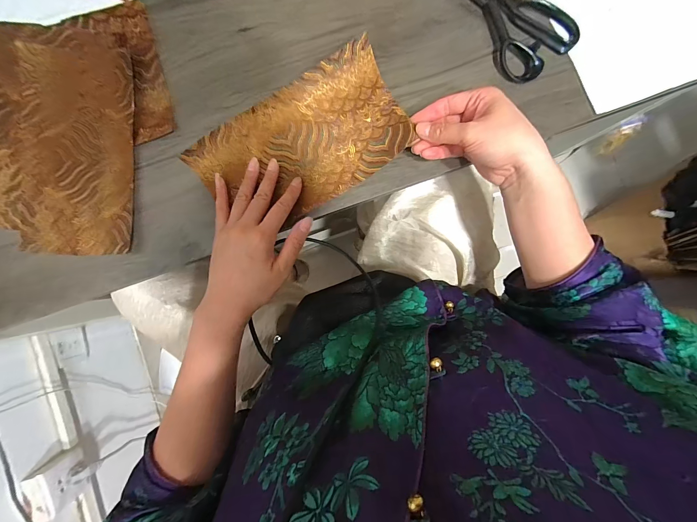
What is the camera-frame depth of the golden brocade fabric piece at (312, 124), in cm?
34.6
